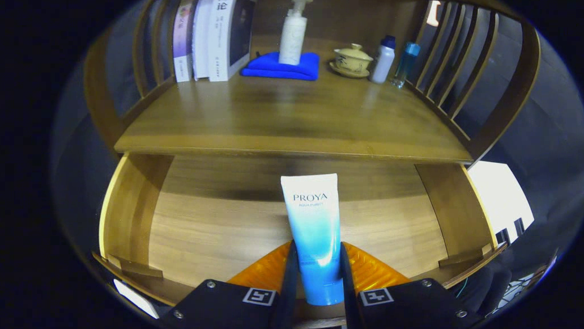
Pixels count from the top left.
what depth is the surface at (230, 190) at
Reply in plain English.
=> The surface at (230, 190) appears at a camera distance of 263 mm.
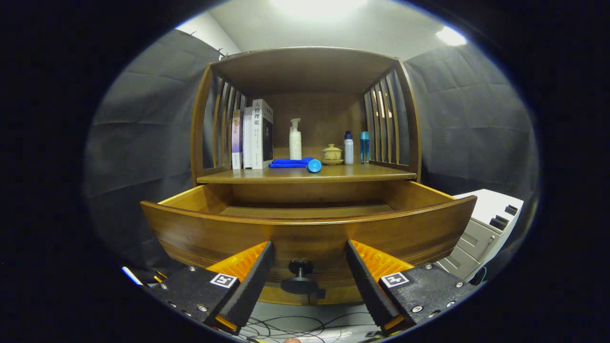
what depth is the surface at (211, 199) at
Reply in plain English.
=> The surface at (211, 199) appears at a camera distance of 338 mm.
